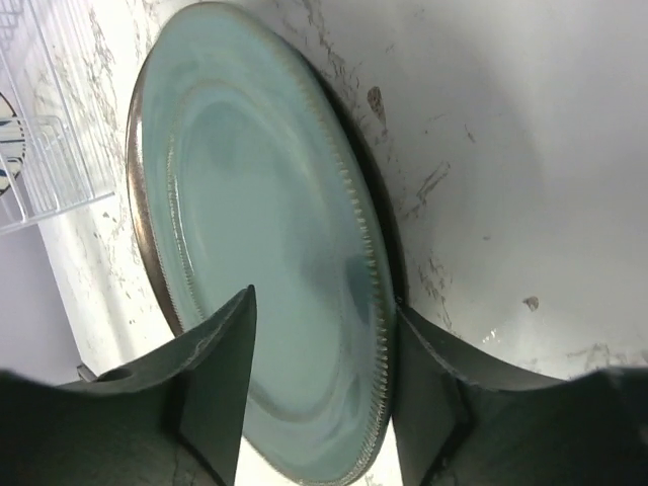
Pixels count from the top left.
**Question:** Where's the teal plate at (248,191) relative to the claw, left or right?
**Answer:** Left.

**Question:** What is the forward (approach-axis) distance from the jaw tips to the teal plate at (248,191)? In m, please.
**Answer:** ~0.073 m.

